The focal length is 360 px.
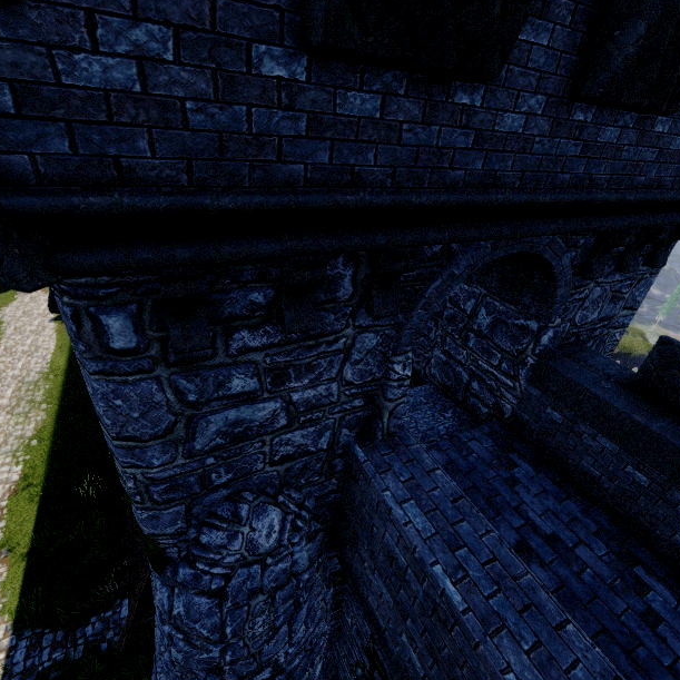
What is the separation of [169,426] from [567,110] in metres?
4.82

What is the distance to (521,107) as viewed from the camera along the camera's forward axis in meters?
2.98

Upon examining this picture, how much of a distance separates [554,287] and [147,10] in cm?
575

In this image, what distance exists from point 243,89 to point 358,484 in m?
4.65

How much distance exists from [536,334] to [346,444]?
377 centimetres

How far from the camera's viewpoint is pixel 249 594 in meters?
4.71

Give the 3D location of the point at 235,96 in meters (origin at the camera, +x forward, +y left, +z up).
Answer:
(2.04, 0.61, 1.41)

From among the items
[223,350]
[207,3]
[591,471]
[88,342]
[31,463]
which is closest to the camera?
[207,3]

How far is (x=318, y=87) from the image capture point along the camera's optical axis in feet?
7.25

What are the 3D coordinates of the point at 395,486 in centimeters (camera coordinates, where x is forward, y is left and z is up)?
(453, -70, -185)

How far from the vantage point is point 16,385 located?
20355 mm

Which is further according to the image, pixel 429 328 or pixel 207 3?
pixel 429 328

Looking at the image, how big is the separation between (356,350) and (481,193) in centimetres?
209

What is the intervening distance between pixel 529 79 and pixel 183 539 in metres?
6.07

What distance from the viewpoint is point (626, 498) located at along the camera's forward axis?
5.37m

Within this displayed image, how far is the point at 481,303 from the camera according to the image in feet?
23.1

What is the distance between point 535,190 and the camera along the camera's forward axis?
3.57 metres

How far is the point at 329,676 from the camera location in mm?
9789

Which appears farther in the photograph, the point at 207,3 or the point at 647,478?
the point at 647,478

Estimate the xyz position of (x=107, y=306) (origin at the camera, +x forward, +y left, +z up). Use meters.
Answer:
(2.75, 1.81, 0.26)

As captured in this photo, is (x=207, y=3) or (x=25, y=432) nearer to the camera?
(x=207, y=3)

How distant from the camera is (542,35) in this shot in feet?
8.95

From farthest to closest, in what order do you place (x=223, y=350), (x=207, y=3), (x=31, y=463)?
(x=31, y=463) > (x=223, y=350) > (x=207, y=3)
